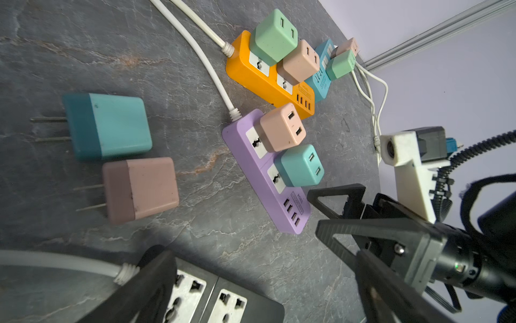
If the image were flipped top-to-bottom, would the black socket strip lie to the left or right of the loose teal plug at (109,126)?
right
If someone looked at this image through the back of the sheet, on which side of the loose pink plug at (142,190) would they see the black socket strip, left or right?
left
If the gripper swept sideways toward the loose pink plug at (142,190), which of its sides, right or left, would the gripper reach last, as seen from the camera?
left
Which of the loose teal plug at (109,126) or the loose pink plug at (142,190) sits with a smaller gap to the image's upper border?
the loose teal plug
